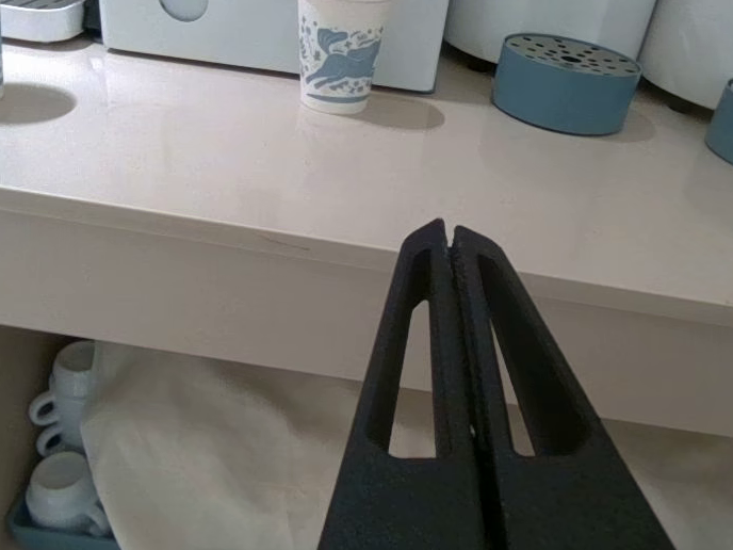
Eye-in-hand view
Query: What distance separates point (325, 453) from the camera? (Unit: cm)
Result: Somewhere near 66.9 cm.
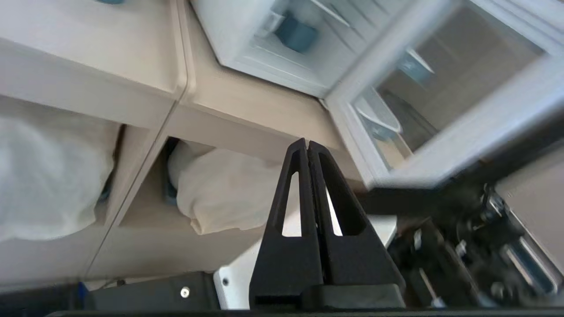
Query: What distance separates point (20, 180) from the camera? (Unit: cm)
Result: Somewhere near 62.8 cm.
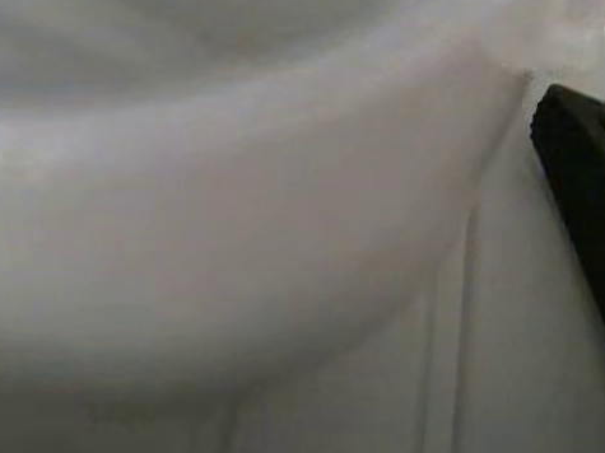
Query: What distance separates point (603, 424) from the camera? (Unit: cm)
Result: Somewhere near 11.7 cm.
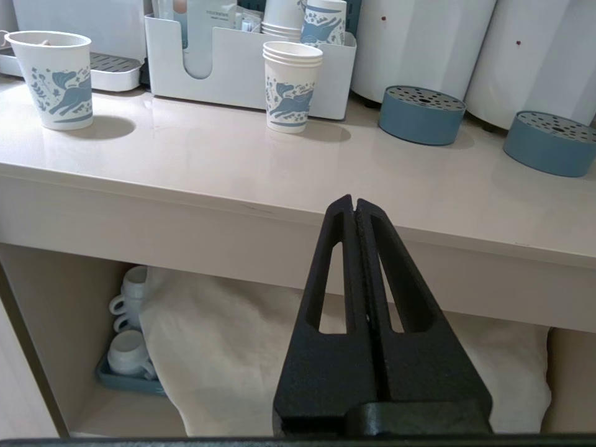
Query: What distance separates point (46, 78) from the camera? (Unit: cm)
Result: Somewhere near 42.1 cm.
